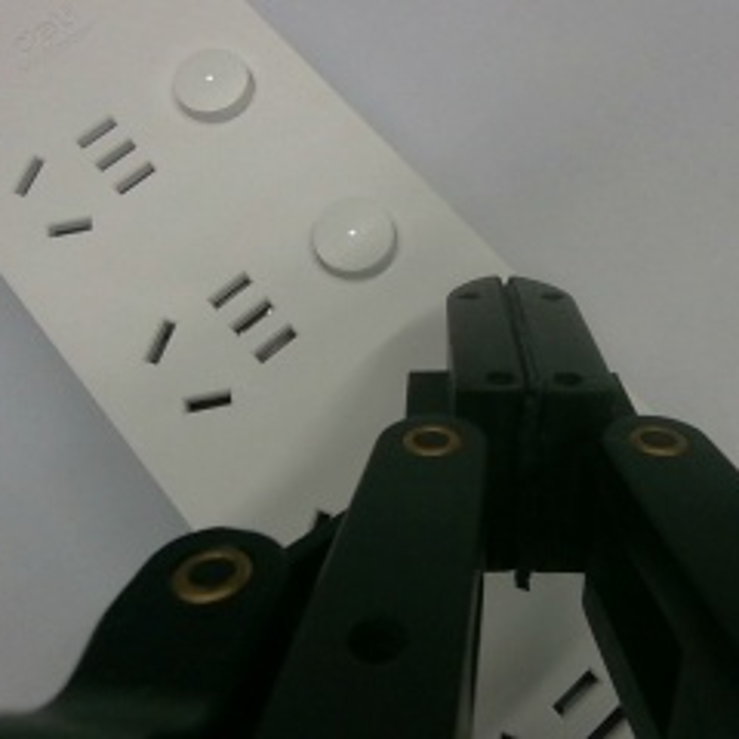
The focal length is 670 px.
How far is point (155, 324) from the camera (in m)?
0.115
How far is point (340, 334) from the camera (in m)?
0.115
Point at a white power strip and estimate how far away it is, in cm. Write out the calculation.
Pixel: (229, 254)
Endpoints: (54, 337), (349, 109)
Size in pixels = sqrt((349 - 54)**2 + (337 - 109)**2) = 373 px
Actual size ~ 6.7 cm
Distance from the camera = focal length * actual size / size in pixels = 670 * 6.7 / 373 = 12.0 cm
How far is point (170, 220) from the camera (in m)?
0.120
